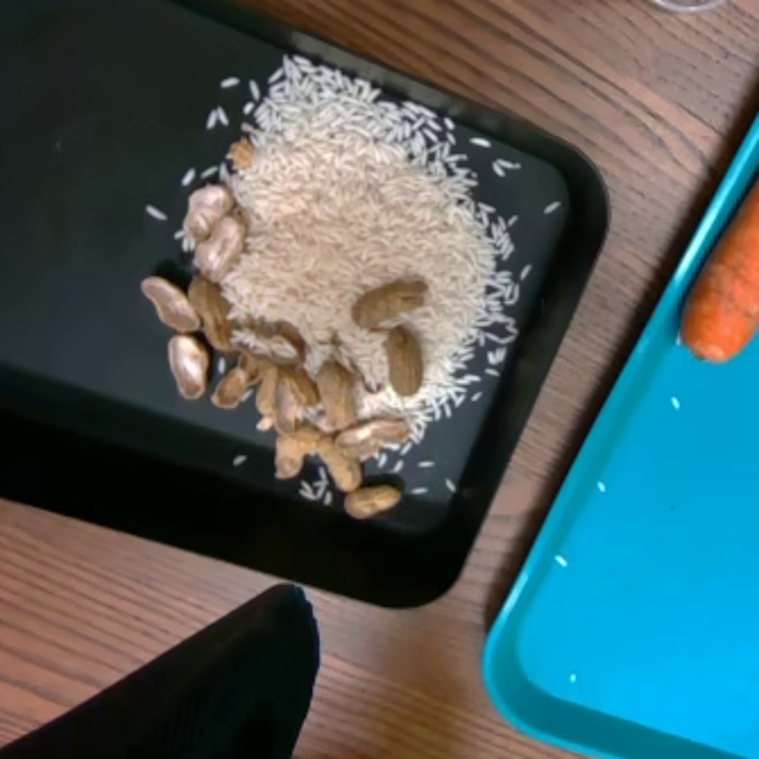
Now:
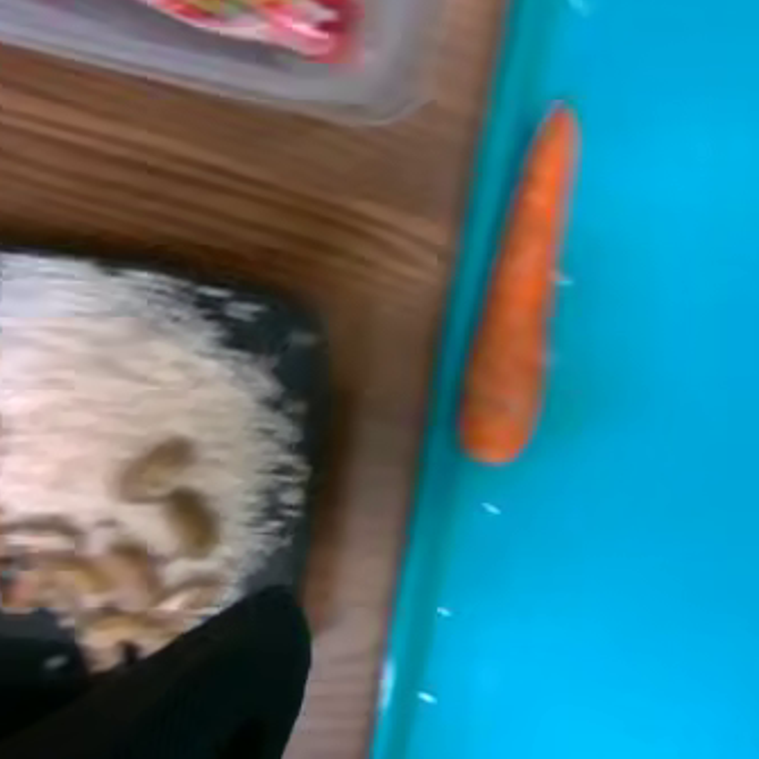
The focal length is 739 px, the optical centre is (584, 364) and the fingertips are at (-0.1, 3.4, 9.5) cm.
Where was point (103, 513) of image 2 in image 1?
[329, 331]
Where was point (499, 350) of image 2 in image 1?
[751, 253]
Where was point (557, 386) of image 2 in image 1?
out of view
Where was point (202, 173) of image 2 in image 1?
[501, 21]
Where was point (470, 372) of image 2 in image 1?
[711, 269]
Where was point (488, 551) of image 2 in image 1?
[661, 441]
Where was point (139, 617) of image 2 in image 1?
[331, 436]
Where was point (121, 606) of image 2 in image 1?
[318, 422]
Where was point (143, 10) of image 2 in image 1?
out of view
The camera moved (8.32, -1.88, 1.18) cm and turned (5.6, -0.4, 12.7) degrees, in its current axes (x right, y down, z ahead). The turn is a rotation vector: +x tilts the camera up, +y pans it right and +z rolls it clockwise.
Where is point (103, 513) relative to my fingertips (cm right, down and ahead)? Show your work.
In image 1: (329, 331)
Lens distortion: small
Corrected for the turn = (329, 331) rotated by (-5.6, 0.4, -12.7) degrees = (341, 459)
Disparity in x = 341 - 103 = 238 px
Pixels from centre = 341 - 584 = -243 px
Depth = (focal length · move right - pixels from centre · move ahead) / disparity = (739 · 8.32 - (-243) · 1.18) / 238 = (6148.48 - (-286.74)) / 238 = 6435.22 / 238 = 27.0 cm
Right of the camera ≈ -17.8 cm
Down from the camera ≈ 5.5 cm
Offset = (right, down, depth) - fingertips = (-17.8, 5.5, 27.0) - (-0.1, 3.4, 9.5) = (-17.7, 2.1, 17.5) cm
Between the fingers? no
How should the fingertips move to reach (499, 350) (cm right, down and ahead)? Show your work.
In image 1: (751, 253)
Lens distortion: small
Corrected for the turn = (751, 253) rotated by (-5.6, 0.4, -12.7) degrees = (734, 291)
Disparity in x = 734 - 499 = 235 px
Pixels from centre = 734 - 584 = 150 px
Depth = (focal length · move right - pixels from centre · move ahead) / disparity = (739 · 8.32 - 150 · 1.18) / 235 = (6148.48 - 177) / 235 = 5971.48 / 235 = 25.4 cm
Right of the camera = (x - centre x) · depth / focal length = (499 - 584) · 25.4 / 739 = -2.9 cm
Down from the camera = (y - centre y) · depth / focal length = (350 - 364) · 25.4 / 739 = -0.5 cm
Offset = (right, down, depth) - fingertips = (-2.9, -0.5, 25.4) - (-0.1, 3.4, 9.5) = (-2.8, -3.9, 15.9) cm
Between the fingers? no
